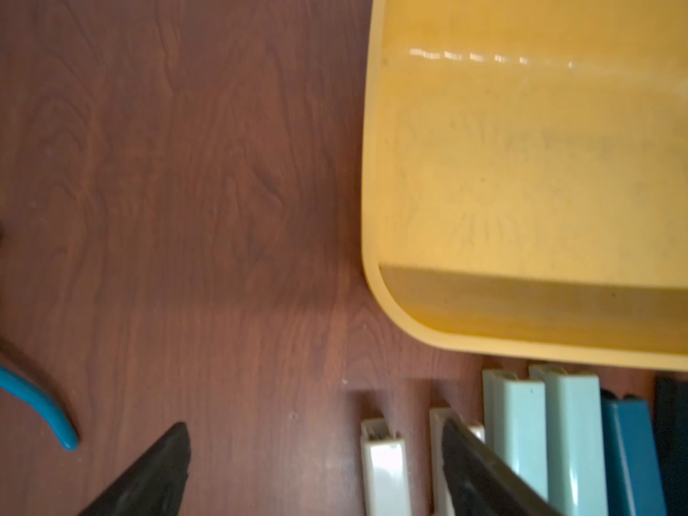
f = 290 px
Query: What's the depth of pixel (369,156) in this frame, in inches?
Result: roughly 6.6 in
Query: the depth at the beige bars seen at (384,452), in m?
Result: roughly 0.179 m
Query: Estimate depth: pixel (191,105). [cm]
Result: roughly 23.6 cm
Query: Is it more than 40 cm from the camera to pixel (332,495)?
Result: no
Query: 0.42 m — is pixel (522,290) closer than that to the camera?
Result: yes
